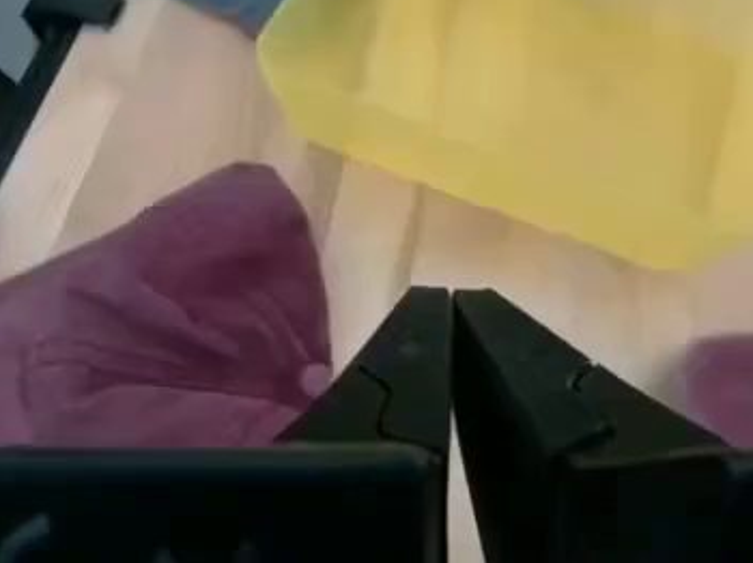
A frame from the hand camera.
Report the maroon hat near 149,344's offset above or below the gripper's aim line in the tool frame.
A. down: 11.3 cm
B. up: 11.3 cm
A.
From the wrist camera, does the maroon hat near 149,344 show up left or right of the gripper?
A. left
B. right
A.
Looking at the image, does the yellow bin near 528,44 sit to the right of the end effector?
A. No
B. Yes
B.
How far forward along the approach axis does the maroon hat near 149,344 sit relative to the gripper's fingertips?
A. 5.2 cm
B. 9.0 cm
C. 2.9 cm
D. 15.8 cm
D.
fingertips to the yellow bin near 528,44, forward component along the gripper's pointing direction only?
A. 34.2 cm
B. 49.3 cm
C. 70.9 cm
A.
